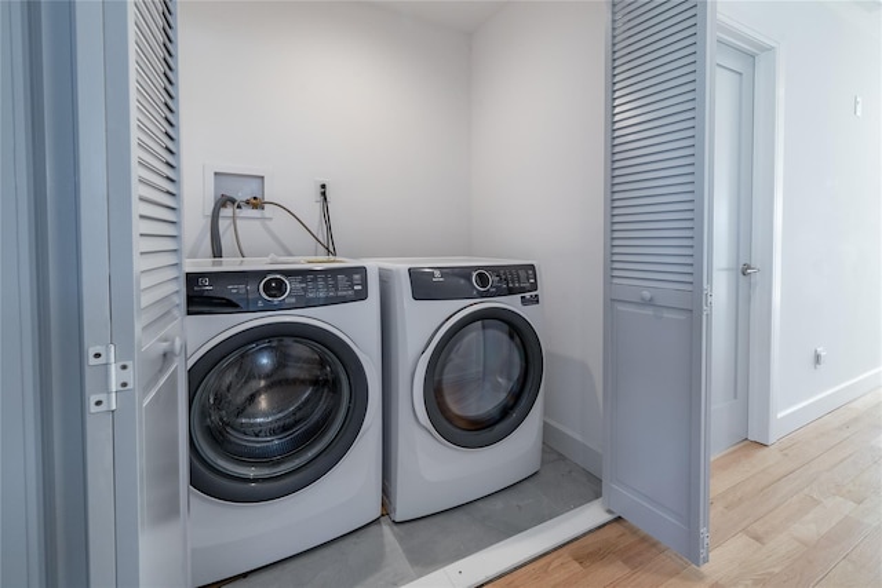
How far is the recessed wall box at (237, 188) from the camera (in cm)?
198.6
